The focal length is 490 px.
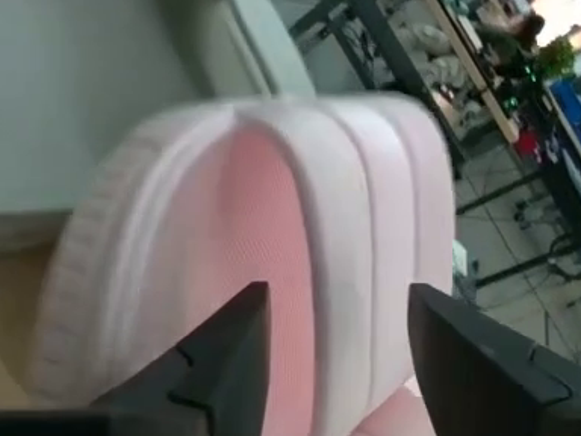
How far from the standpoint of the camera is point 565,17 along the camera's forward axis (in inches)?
142.34

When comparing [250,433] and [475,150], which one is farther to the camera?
[475,150]

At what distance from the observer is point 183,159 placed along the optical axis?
0.11 metres

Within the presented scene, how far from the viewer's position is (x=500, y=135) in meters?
2.65

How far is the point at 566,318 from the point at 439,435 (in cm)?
539.8

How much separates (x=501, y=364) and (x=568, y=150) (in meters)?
3.05

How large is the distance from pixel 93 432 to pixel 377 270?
105mm

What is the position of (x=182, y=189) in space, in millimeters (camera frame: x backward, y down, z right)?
(-110, -6, -24)

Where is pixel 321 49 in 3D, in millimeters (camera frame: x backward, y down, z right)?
(-3180, -1090, 201)

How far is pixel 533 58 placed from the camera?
262.0 centimetres

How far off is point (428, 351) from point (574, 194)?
2907 millimetres

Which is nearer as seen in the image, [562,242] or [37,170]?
[37,170]

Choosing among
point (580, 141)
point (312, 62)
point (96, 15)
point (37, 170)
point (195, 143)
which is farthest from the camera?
point (312, 62)

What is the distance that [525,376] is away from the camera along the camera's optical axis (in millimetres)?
66

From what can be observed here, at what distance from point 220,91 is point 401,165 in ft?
0.32

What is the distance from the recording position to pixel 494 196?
2980 mm

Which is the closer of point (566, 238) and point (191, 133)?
point (191, 133)

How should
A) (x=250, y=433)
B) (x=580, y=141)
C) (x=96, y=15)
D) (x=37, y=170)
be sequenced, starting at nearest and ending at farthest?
(x=250, y=433), (x=37, y=170), (x=96, y=15), (x=580, y=141)

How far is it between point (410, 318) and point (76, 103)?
0.12 m

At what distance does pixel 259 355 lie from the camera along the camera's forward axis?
8.5cm

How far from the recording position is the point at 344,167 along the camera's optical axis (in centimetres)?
12.3

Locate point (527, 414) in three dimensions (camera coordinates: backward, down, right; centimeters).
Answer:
(-6.3, 2.5, 3.1)

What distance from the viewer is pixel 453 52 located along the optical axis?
2.69 m
